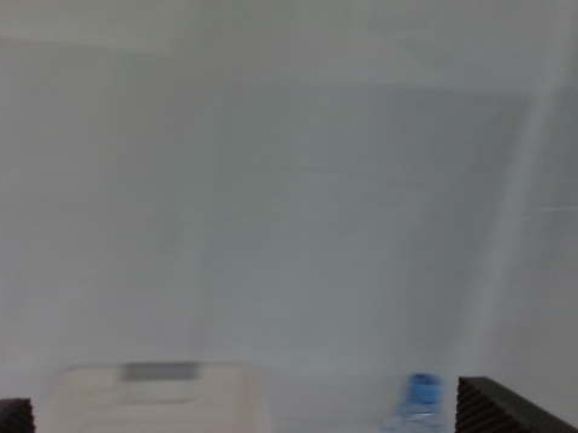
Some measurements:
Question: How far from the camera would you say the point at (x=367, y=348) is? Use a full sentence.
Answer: The camera sees the point at (x=367, y=348) at a depth of 55.8 centimeters.

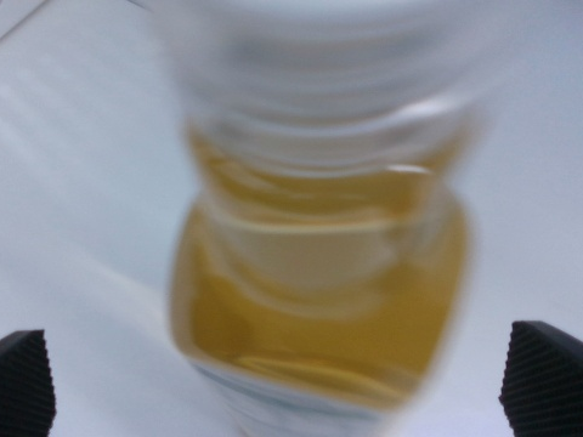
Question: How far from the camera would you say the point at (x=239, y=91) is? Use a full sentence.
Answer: The camera sees the point at (x=239, y=91) at a depth of 30.3 centimeters.

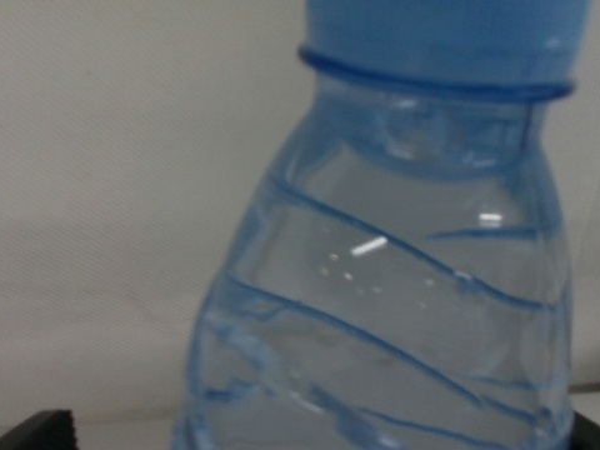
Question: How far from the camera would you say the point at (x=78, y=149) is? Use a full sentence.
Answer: The camera sees the point at (x=78, y=149) at a depth of 23.1 centimeters.

